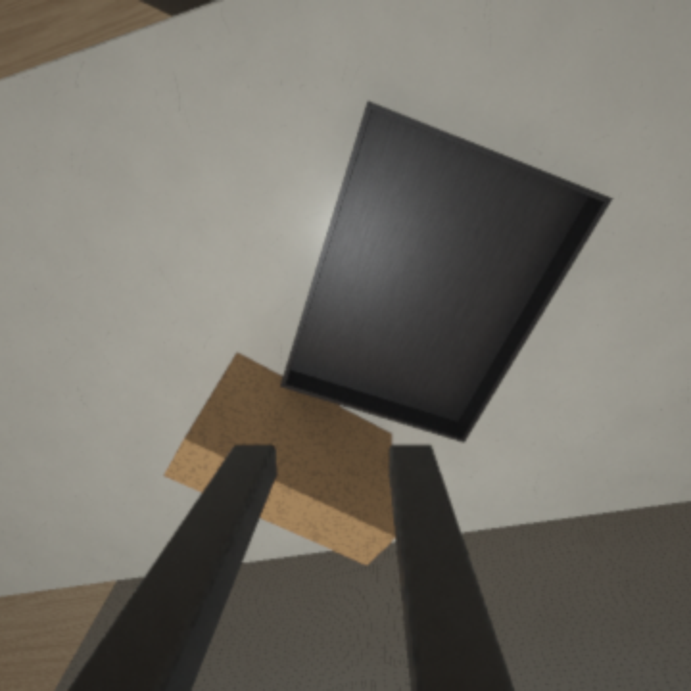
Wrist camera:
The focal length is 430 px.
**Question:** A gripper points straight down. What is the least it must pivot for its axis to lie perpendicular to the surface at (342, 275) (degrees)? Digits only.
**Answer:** 0

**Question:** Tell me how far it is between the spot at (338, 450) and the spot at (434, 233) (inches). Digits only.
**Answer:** 9.4

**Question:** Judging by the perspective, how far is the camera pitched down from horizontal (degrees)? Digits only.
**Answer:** 62

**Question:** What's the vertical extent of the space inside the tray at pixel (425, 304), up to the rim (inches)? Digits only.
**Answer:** 1.2

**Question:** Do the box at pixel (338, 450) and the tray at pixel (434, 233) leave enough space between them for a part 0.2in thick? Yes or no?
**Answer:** Yes.

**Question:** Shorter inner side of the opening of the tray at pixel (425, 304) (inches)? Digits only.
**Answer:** 8.1

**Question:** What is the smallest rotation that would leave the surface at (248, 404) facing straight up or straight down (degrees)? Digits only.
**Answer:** 90

